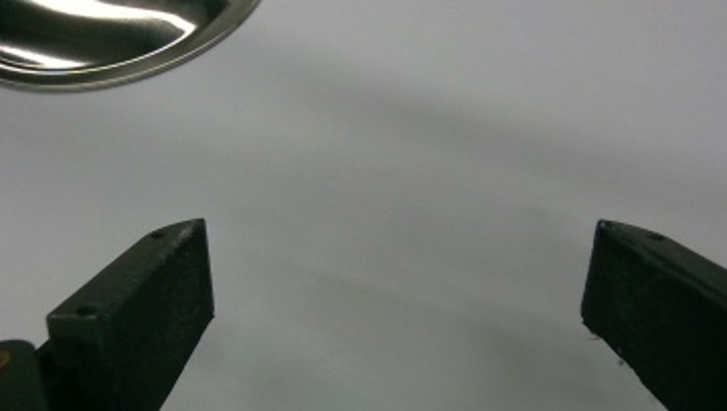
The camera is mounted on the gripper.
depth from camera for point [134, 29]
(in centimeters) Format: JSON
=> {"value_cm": 17.6}
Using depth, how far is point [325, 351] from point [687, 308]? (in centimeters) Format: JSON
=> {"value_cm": 7.9}
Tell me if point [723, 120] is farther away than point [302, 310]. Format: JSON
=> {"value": true}
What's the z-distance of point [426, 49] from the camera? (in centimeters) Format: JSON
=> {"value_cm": 17.2}
